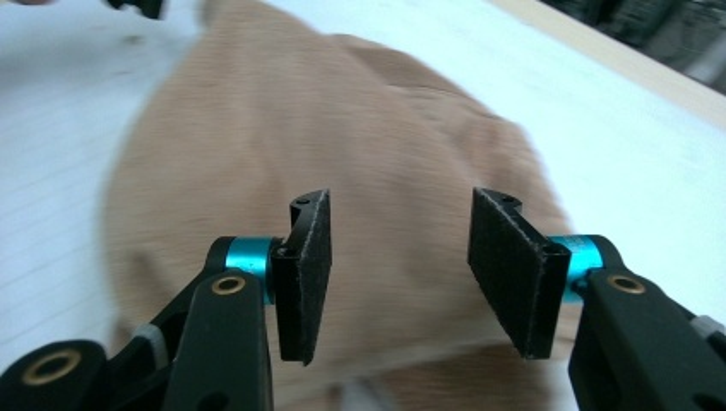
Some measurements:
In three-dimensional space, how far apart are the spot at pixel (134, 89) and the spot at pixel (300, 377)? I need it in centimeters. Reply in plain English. 29.7 cm
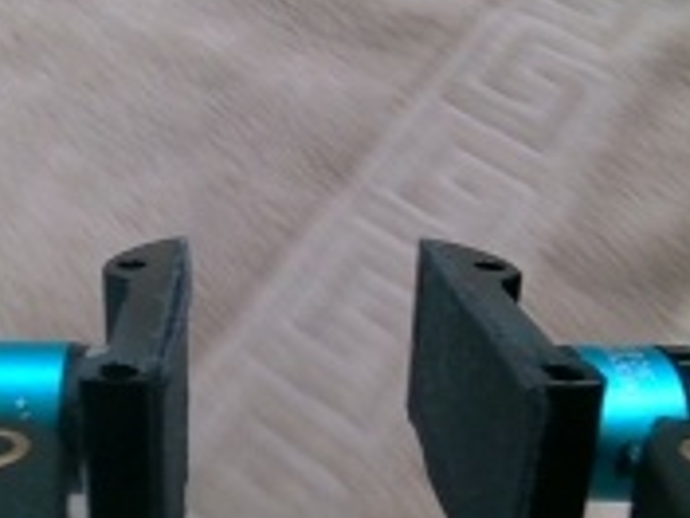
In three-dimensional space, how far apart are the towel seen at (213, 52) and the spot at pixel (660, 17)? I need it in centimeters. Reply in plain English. 14.2 cm
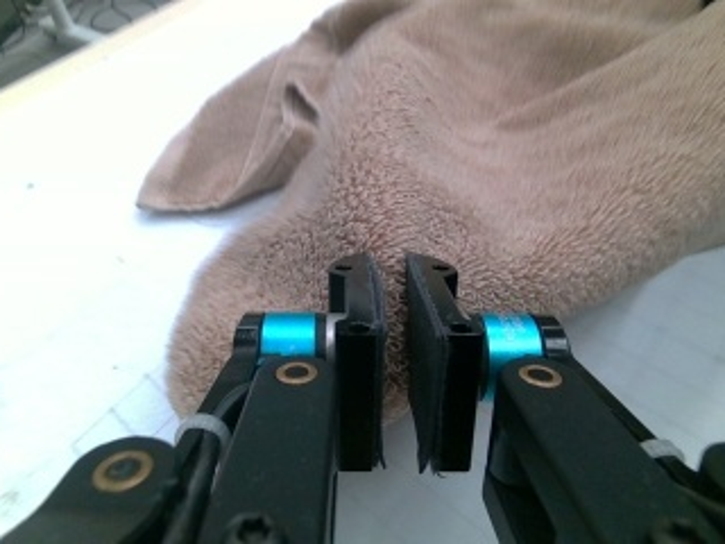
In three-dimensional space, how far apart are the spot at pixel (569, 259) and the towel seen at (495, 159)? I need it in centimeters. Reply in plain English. 5.1 cm
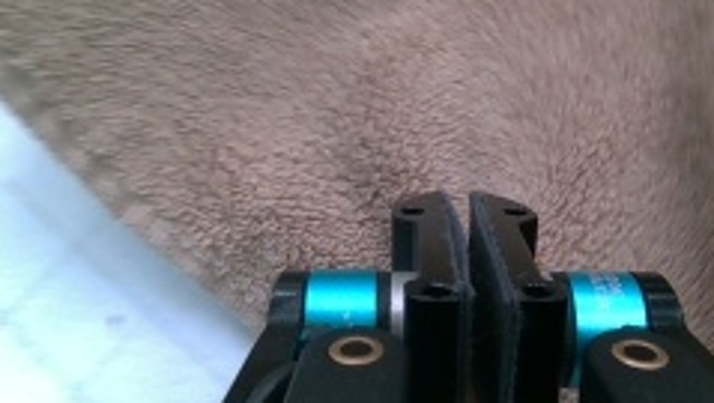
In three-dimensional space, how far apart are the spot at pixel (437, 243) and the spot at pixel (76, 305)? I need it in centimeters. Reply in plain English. 8.1 cm
